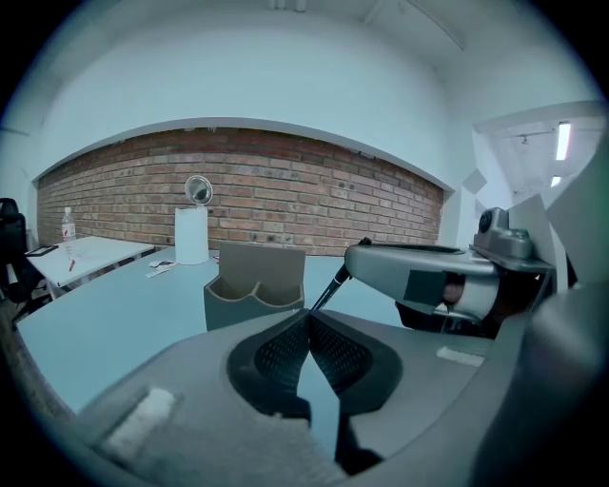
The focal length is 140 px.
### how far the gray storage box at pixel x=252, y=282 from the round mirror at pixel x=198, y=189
They're about 53.3 centimeters apart.

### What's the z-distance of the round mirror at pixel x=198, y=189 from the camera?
That's 50.2 centimeters.

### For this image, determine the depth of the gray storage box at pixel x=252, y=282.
Around 23.6 centimeters.

